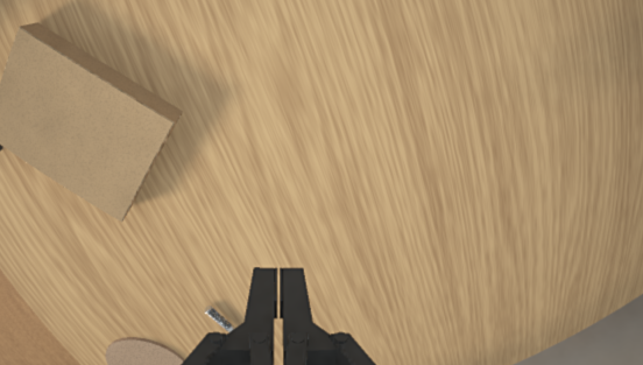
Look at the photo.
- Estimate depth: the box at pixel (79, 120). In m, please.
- Approximately 0.229 meters.
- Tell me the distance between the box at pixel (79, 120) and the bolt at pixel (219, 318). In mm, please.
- Approximately 206 millimeters.
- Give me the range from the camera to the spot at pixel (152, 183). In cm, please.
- Approximately 28.2 centimeters.
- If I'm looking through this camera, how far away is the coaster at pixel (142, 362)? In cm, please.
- Approximately 36.8 centimeters.
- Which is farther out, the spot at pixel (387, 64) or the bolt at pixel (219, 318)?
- The bolt at pixel (219, 318).
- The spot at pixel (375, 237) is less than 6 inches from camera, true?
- No.
